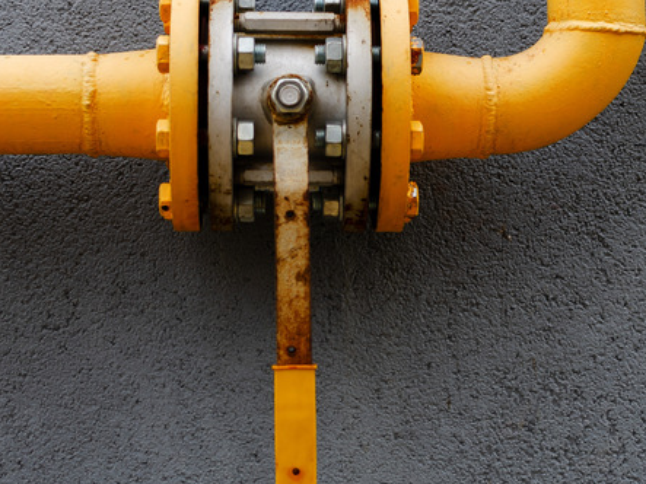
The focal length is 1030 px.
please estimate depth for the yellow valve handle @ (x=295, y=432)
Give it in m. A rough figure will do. 0.66 metres
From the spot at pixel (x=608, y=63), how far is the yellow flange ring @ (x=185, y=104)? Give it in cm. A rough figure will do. 30 centimetres
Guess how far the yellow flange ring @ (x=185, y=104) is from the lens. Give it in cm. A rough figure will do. 68 centimetres
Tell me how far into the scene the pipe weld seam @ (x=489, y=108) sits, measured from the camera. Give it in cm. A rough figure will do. 73 centimetres
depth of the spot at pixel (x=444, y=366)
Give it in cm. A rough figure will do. 82 centimetres
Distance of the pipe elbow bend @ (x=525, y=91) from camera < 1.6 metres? yep
